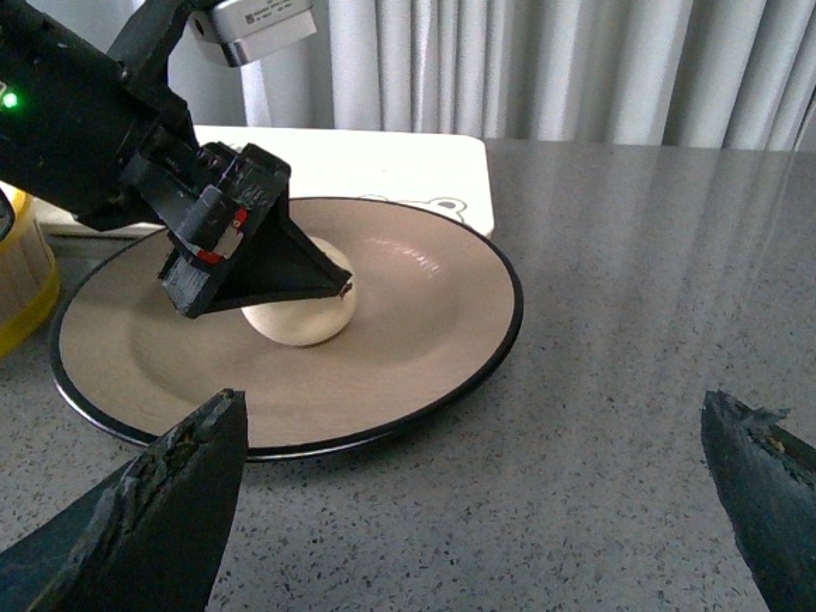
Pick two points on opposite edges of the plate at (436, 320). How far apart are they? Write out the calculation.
Physical size ≈ 20.8 cm
Opposite edges: (59, 387), (516, 277)
Apparent size = √((516 - 59)² + (387 - 277)²) = 470 px
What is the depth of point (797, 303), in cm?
37.0
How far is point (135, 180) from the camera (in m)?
0.208
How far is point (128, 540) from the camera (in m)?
0.068
